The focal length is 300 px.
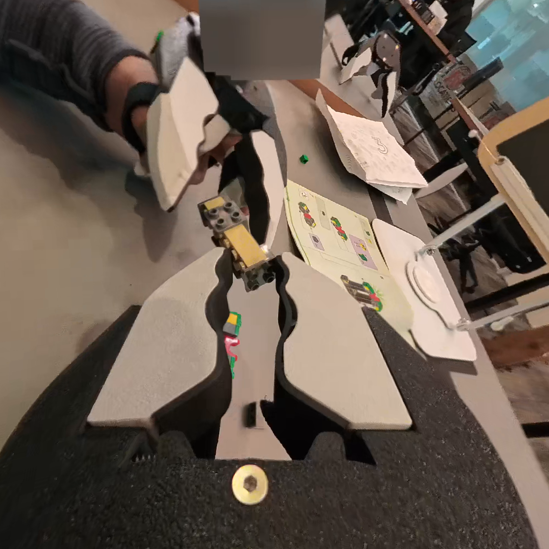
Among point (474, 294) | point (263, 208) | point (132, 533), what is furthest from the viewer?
point (474, 294)

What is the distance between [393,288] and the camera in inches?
16.05

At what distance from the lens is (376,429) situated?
0.207 ft

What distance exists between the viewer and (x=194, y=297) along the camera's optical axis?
0.10 metres

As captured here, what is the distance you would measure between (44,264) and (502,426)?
1.821 feet

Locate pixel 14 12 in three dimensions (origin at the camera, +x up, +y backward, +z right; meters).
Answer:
(0.177, -0.192, -0.176)

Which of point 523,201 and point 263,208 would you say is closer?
point 263,208

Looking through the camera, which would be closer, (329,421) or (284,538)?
(284,538)

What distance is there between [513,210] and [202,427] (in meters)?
0.47

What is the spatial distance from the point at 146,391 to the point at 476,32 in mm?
6410

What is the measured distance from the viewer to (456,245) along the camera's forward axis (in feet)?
8.00

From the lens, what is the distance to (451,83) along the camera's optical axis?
15.801ft

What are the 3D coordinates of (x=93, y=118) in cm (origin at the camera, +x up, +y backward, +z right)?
(12.5, -23.2, -14.6)

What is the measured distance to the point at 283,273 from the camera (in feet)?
0.37

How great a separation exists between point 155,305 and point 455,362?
0.47 meters

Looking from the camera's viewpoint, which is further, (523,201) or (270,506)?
(523,201)

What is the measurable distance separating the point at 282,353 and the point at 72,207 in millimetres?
206

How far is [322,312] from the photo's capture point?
93 mm

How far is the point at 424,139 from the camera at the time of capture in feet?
15.31

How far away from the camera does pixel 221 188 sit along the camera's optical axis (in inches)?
8.84

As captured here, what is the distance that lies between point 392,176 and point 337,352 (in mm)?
514

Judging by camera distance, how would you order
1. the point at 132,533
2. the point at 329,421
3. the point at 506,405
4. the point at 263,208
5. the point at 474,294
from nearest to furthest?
the point at 132,533 < the point at 329,421 < the point at 263,208 < the point at 506,405 < the point at 474,294

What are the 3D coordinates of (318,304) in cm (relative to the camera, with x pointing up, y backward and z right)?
(-1.0, -9.6, 1.3)
